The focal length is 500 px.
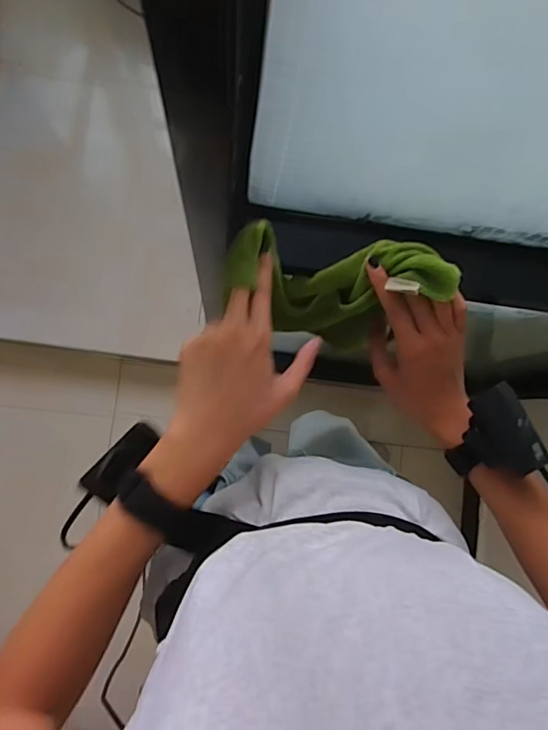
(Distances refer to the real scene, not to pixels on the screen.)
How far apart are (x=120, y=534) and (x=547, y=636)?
26.7cm

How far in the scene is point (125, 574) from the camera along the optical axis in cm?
36.1

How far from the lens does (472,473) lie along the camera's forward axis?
0.425 meters

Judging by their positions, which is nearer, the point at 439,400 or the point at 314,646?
the point at 314,646

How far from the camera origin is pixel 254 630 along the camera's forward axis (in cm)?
23.7

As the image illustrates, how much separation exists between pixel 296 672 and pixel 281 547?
0.305ft

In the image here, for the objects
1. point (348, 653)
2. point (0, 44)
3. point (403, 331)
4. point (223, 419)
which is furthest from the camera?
point (0, 44)

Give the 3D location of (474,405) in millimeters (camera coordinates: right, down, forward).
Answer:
(164, 33, 410)

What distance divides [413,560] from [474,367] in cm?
120.4

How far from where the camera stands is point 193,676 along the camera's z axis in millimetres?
225

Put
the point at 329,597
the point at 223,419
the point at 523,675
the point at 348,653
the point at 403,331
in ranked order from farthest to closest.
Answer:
the point at 403,331 > the point at 223,419 > the point at 329,597 > the point at 348,653 > the point at 523,675

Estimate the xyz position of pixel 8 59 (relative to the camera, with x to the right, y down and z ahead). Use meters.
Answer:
(-0.769, -0.887, 1.459)

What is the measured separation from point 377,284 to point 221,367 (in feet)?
0.481

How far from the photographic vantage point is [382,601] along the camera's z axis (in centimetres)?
23.9

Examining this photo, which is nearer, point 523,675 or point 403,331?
point 523,675

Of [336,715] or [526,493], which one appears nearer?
[336,715]

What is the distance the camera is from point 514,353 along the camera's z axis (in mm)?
1208

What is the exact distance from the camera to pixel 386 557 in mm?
275

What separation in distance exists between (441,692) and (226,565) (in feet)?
0.482

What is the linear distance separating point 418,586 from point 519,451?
19.0 centimetres

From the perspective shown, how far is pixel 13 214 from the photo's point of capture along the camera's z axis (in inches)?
56.92

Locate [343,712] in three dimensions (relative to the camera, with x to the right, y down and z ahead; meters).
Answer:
(0.027, 0.137, 0.198)

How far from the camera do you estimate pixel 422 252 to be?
0.407m
